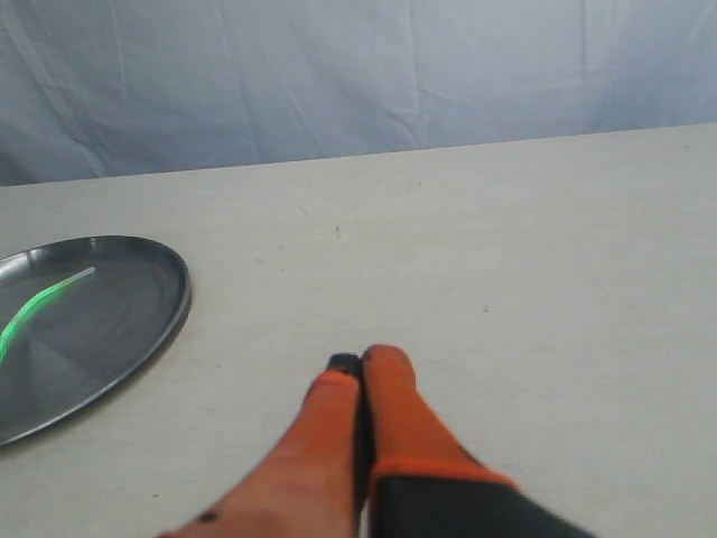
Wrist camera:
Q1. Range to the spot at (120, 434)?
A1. I'd say 13.7 inches.

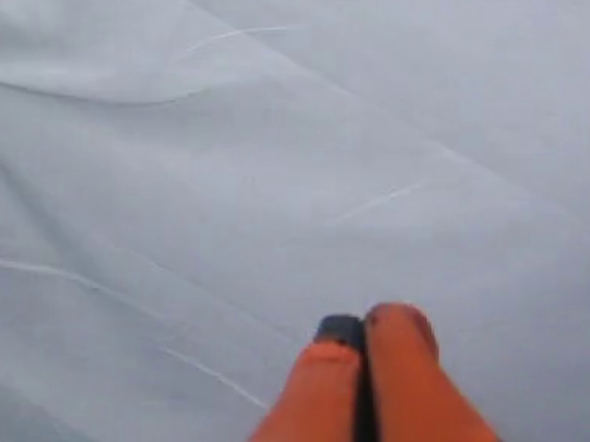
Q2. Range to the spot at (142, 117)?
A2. I'd say 30.0 inches.

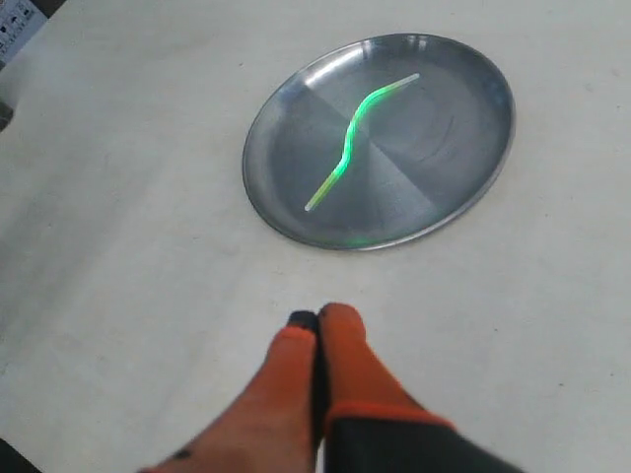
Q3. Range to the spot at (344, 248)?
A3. I'd say 16.0 inches.

